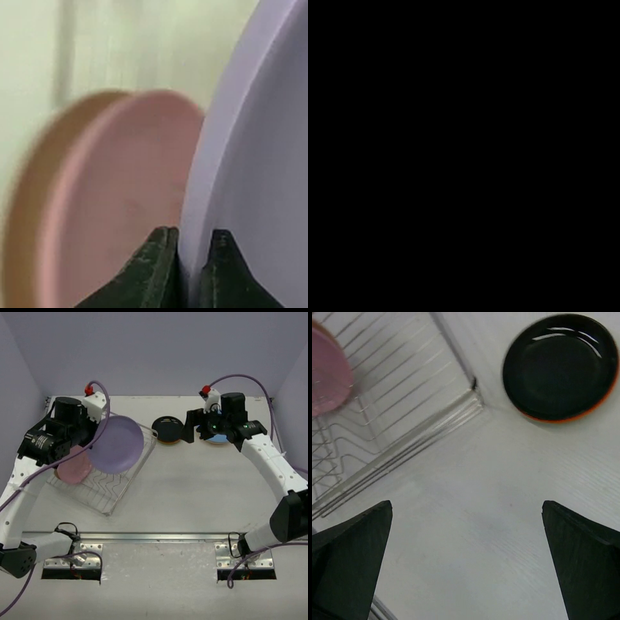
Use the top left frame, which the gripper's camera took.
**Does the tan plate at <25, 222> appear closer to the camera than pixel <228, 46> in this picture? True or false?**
True

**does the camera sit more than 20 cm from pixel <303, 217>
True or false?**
False

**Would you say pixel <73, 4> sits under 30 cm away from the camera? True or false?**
False

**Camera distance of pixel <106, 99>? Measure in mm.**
Approximately 365 mm

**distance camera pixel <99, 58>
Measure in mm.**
Approximately 506 mm

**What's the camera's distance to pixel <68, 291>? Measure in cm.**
Approximately 31 cm

